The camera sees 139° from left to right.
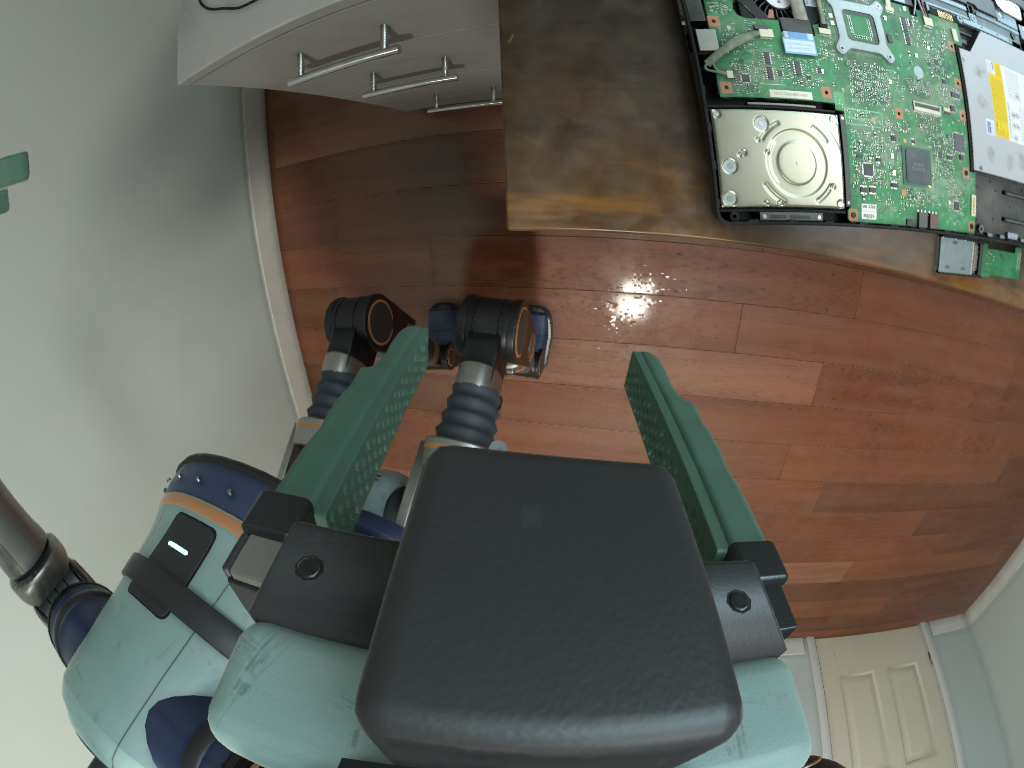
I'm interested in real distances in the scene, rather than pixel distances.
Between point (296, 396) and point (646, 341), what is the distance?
120.0cm

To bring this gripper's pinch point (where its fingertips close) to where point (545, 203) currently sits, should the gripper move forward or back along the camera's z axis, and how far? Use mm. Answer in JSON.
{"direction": "forward", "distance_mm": 129}

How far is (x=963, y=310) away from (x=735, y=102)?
1.318 meters

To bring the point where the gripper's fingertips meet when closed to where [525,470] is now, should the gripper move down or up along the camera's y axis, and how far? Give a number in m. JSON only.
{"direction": "down", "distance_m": 0.021}

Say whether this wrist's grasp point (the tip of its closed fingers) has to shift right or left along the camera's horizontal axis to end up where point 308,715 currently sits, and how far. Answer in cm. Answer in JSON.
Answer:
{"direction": "left", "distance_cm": 3.1}

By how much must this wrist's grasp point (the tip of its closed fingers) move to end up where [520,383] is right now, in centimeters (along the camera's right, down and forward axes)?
(1.8, 0.9, 107.8)

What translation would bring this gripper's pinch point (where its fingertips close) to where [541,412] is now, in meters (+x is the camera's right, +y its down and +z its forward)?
(0.082, 0.097, 1.106)

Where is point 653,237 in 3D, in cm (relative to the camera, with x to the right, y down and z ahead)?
(34.9, -36.1, 96.1)

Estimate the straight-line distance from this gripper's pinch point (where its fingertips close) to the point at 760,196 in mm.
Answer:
214

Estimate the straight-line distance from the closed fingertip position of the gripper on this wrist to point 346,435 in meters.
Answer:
0.087

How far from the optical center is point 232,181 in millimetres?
984

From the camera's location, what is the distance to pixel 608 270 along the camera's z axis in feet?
3.377

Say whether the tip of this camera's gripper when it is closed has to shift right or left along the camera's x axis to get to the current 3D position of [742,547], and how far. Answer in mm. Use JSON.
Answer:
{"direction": "right", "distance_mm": 42}

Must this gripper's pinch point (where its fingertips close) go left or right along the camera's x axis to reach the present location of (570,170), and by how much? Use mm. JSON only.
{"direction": "right", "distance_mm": 36}

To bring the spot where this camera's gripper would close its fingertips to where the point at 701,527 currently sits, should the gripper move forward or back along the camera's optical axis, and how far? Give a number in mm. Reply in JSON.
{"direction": "back", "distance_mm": 81}

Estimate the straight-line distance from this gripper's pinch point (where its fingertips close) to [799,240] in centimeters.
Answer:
24.8

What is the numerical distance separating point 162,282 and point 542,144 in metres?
1.089

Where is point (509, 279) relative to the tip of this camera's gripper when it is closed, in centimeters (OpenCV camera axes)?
(-1.4, -26.9, 93.9)

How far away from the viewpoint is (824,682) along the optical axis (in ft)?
4.142

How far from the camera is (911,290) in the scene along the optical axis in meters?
0.789
